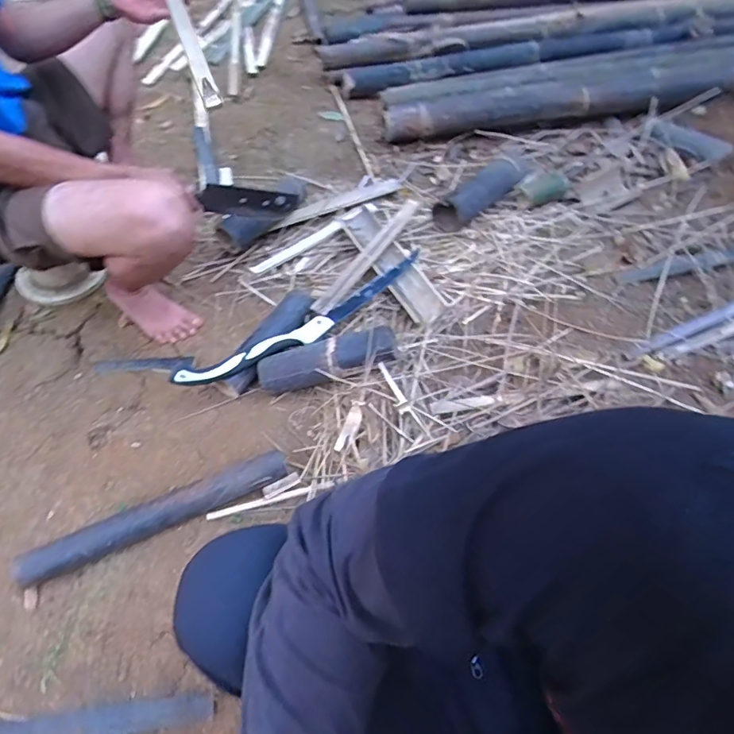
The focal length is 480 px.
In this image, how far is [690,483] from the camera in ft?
0.53

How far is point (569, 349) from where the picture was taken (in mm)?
1016

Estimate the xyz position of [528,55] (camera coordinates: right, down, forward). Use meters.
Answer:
(0.535, -1.032, 1.601)

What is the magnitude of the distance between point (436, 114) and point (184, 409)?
1.11m

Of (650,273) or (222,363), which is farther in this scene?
(650,273)

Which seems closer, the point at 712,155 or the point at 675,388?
the point at 675,388

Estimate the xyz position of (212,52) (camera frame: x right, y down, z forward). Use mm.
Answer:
(-578, -1175, 1810)

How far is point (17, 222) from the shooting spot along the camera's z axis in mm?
807

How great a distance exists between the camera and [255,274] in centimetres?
117.6

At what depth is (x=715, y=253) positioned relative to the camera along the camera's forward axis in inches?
44.83

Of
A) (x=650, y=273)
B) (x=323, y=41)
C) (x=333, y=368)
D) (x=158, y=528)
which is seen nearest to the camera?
(x=158, y=528)

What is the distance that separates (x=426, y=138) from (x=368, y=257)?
1.937 ft

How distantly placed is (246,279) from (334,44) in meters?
1.05

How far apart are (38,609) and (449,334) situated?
87.9cm

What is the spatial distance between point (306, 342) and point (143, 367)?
357mm

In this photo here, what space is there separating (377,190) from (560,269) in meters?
0.54

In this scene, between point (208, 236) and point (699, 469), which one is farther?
point (208, 236)

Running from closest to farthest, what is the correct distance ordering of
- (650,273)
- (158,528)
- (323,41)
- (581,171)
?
(158,528) → (650,273) → (581,171) → (323,41)

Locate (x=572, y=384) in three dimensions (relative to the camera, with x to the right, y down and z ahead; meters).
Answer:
(0.406, 0.035, 0.956)

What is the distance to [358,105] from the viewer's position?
5.229 feet

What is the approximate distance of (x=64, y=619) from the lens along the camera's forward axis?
763 mm

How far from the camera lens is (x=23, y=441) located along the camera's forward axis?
950mm

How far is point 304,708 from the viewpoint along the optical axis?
0.29m
